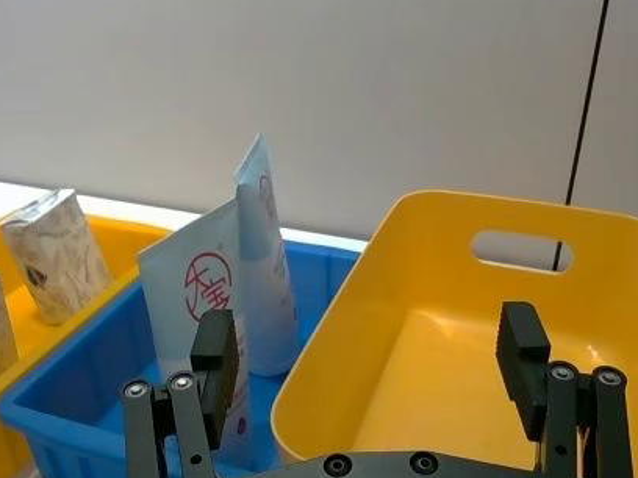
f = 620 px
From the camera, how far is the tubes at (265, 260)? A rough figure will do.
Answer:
39 cm
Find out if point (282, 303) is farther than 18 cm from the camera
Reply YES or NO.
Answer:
YES
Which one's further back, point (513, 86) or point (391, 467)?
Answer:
point (513, 86)
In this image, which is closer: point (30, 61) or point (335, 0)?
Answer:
point (335, 0)
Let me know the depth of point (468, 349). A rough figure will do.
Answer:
45 cm
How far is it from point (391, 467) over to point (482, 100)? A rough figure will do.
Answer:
43 cm
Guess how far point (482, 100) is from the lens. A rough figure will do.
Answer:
50 cm
